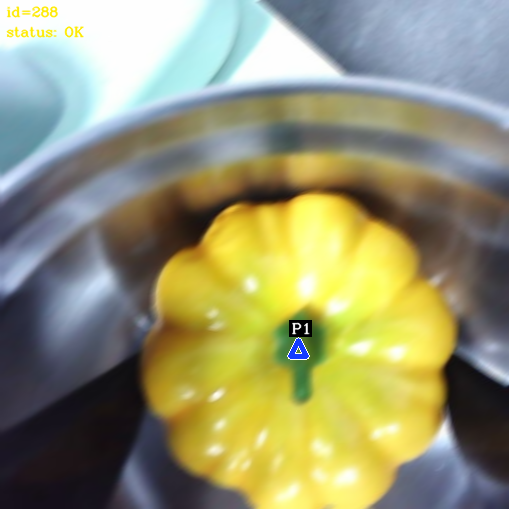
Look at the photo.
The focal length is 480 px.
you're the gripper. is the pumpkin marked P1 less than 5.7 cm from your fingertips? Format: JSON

{"value": true}

